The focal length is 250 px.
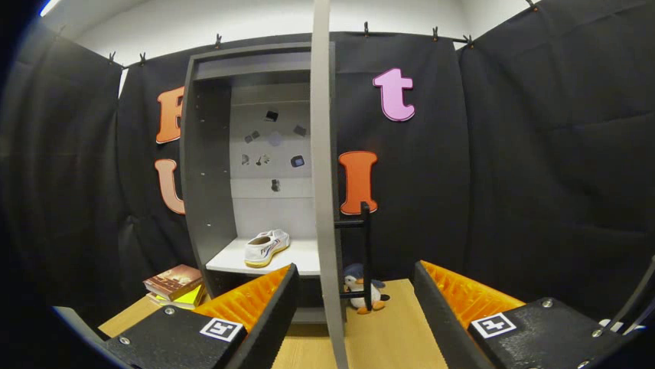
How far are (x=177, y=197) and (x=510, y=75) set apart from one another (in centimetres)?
165.6

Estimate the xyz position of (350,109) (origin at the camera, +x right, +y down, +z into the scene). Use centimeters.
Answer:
(9.7, -37.2, 104.4)

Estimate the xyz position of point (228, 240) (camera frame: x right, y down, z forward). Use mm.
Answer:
(-329, 215, 765)

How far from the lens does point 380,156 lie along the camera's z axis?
1.059 meters

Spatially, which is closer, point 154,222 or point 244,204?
point 244,204

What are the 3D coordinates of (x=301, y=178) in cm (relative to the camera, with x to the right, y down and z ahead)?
(-8.7, -2.1, 84.1)

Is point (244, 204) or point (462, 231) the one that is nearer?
point (244, 204)

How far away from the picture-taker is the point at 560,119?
1.922 feet

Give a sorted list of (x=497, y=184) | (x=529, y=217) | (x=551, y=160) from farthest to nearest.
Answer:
(x=497, y=184)
(x=529, y=217)
(x=551, y=160)

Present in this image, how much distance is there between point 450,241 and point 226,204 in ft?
3.231

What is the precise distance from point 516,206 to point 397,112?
0.727m

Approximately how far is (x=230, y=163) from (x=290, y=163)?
0.217m

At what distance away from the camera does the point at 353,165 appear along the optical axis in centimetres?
105.6

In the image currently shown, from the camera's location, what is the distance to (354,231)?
1069 millimetres

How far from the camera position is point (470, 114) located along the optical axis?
41.09 inches

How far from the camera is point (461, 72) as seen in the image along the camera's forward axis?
1026 millimetres

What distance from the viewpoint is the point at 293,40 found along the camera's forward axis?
96.8 cm

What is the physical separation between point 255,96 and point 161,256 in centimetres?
105.6

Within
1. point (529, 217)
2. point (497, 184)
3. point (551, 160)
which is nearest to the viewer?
point (551, 160)

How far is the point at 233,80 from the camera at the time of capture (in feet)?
2.028

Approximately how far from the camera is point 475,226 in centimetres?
106.3

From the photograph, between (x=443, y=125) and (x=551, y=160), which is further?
(x=443, y=125)

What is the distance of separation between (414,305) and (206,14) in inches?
76.75
